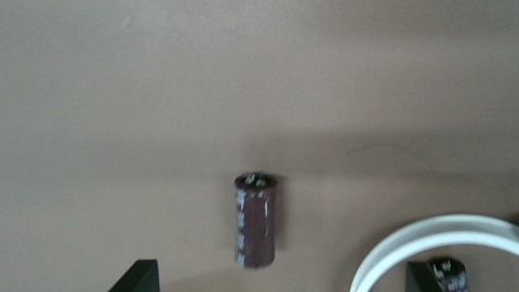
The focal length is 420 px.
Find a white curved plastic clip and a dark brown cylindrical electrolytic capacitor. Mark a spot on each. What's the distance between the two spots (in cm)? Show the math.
White curved plastic clip: pixel (431, 236), depth ≈ 27.7 cm
Dark brown cylindrical electrolytic capacitor: pixel (253, 220), depth ≈ 28.3 cm
Offset across the image ≈ 11.9 cm
Depth offset = 28.3 - 27.7 = 0.6 cm
Distance = √(offset across the image² + depth offset²) = √(11.9² + 0.6²) = 11.9 cm
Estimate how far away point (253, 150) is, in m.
0.297
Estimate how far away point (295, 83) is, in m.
0.281
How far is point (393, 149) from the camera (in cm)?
28.7
